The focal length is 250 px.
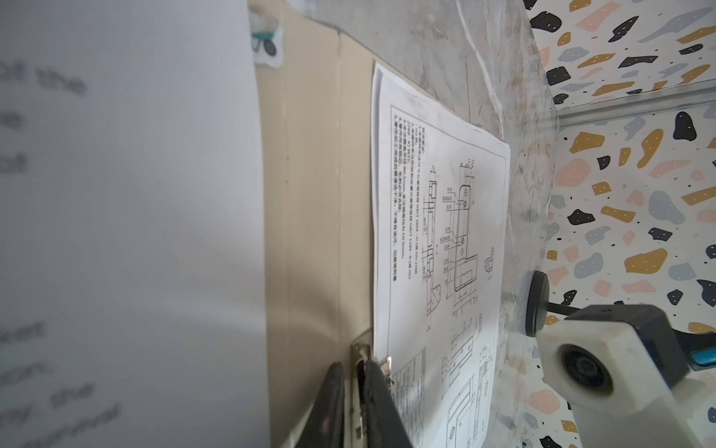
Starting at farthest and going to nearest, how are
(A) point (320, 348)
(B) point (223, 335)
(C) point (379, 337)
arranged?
(C) point (379, 337) → (A) point (320, 348) → (B) point (223, 335)

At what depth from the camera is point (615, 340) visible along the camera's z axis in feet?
0.31

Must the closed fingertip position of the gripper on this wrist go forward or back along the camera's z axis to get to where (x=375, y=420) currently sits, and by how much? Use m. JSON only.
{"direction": "back", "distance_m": 0.029}

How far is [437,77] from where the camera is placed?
136 mm

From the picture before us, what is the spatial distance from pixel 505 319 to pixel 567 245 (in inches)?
14.65

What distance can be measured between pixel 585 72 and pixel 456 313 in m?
0.47

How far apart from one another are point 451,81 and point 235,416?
178mm

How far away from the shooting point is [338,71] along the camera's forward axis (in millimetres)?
83

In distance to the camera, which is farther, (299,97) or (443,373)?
(443,373)

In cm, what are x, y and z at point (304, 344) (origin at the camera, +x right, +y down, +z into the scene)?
(-1.6, 3.3, 8.1)

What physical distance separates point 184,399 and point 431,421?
0.526 ft

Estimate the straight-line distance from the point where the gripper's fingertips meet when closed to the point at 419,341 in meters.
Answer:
0.06

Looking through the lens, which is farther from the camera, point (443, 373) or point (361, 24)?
point (443, 373)

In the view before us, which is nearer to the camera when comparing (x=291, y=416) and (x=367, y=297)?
(x=291, y=416)

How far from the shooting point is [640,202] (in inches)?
18.79

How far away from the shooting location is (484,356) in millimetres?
249

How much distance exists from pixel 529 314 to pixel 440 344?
1.176 feet

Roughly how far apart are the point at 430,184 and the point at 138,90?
123 mm

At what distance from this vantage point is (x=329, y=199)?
85mm

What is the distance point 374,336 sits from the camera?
0.11 meters

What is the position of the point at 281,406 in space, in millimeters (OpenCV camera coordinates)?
(-22, 49, 77)

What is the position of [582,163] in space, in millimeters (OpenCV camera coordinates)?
(480, -138, 526)

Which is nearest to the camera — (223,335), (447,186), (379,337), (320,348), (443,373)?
(223,335)

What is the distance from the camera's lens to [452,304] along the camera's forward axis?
0.577 ft

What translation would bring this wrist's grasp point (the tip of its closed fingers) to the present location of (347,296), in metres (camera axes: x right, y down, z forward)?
(-0.002, -0.029, 0.001)

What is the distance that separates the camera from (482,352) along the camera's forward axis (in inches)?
9.53

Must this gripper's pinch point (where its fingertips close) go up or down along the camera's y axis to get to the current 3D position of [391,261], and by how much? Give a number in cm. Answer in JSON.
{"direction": "up", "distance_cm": 3.9}
